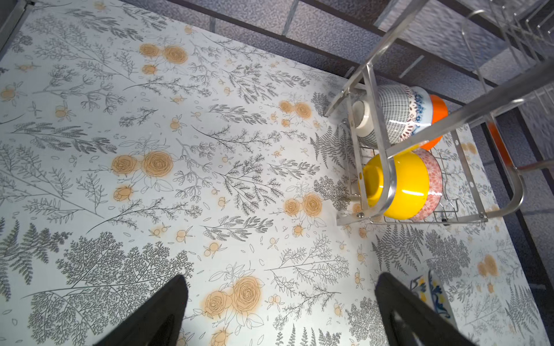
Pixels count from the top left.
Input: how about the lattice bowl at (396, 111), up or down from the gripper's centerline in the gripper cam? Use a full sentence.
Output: To be aimed dead at the lattice bowl at (396, 111), I should move in my camera view up.
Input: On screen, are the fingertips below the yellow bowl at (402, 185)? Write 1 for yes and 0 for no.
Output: 1.
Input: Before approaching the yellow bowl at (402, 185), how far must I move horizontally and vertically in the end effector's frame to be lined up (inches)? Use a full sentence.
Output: The sideways and vertical offset from the gripper's axis to the yellow bowl at (402, 185) is 7.0in to the right and 2.2in down.
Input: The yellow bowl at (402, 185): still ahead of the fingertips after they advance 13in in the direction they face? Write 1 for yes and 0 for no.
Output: 0
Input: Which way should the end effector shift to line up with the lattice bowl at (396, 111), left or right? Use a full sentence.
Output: Measured against the claw, the lattice bowl at (396, 111) lies right.
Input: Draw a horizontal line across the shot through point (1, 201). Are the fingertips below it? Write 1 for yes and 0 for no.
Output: 1.
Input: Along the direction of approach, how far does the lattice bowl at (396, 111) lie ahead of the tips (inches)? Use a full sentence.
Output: For the fingertips to be even with the lattice bowl at (396, 111), the arm must advance 10.4in.
